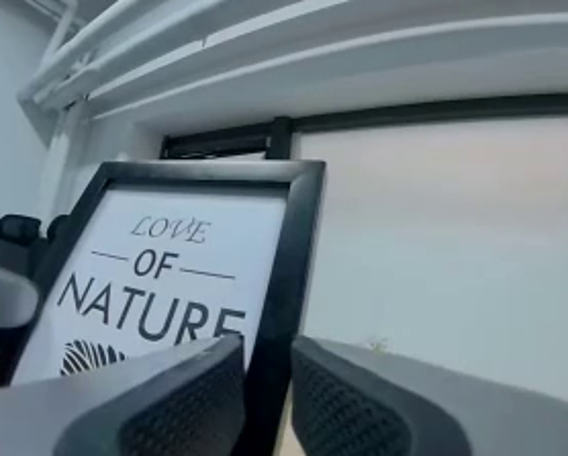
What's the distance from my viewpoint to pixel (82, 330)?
5.2 in
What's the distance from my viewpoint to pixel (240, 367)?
4.2 in
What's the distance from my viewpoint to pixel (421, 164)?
46.4 in
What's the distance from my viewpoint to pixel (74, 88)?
64.9 in
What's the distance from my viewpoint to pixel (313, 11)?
38.6 in
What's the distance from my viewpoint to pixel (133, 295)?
5.3 in
